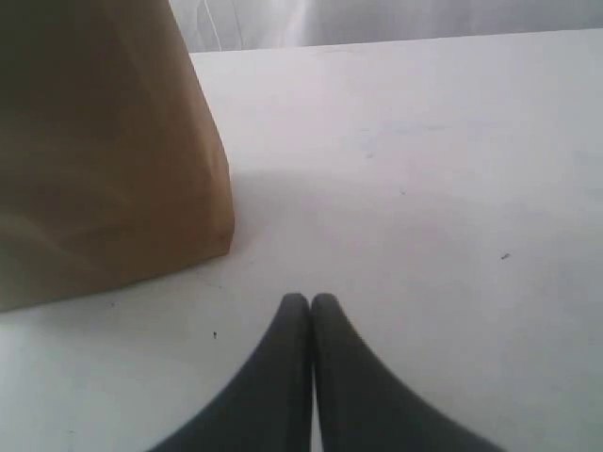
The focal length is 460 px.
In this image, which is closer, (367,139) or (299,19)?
(367,139)

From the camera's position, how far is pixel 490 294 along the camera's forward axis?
1.014 feet

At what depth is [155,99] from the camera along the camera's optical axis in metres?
0.252

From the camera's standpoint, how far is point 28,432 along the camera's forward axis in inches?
11.07

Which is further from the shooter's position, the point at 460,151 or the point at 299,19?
the point at 299,19

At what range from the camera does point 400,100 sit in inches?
21.67

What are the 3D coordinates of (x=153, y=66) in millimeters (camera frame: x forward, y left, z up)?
(239, 75, 71)

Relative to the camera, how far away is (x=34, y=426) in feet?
0.933

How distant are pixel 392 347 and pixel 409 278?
6.0 cm

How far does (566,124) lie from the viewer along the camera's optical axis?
45.4cm

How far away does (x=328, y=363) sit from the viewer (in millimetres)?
84

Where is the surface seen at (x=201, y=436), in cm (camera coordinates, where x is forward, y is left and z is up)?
(6.2, 1.3, -3.1)

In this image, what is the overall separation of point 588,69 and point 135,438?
57.9 centimetres

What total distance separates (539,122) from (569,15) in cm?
32.7

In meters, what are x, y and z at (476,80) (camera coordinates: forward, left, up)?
(0.560, -0.211, 0.150)

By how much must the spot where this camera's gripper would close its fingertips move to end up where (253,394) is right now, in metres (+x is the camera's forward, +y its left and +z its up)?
(-0.046, 0.009, 0.004)

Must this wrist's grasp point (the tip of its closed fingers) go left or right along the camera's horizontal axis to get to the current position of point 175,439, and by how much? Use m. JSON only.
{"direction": "left", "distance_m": 0.018}

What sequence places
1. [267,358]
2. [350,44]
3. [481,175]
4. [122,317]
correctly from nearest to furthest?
1. [267,358]
2. [122,317]
3. [481,175]
4. [350,44]

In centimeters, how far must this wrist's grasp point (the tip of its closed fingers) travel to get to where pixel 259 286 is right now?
23.1

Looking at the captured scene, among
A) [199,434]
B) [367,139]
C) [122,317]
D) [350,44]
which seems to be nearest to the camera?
[199,434]

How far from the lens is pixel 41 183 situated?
274 mm

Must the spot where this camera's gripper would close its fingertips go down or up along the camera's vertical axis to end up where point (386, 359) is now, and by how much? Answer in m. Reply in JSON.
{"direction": "down", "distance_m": 0.059}

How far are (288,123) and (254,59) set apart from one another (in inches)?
9.95

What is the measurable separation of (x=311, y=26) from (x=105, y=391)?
682mm

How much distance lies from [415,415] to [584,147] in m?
0.435

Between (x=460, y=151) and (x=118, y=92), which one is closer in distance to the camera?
(x=118, y=92)

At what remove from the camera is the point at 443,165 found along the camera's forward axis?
43.2 centimetres
